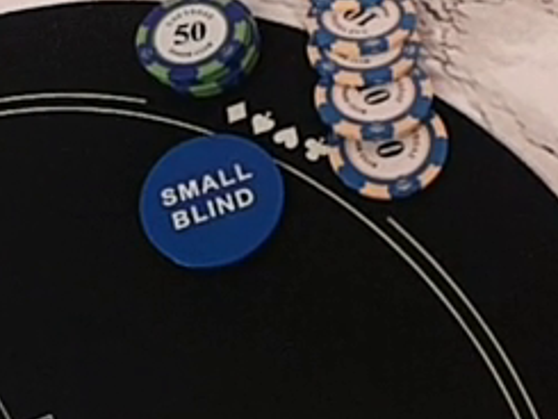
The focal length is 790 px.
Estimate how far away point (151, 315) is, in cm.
25.3
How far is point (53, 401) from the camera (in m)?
0.249
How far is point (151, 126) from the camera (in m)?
0.277
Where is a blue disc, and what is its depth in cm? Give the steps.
Position in the image: (212, 201)
Opposite edges: (142, 201), (283, 201)
Apparent size = 283 - 142 = 141 px
Actual size ~ 4.8 cm
Depth = focal length * actual size / apparent size = 790 * 4.8 / 141 = 26.9 cm
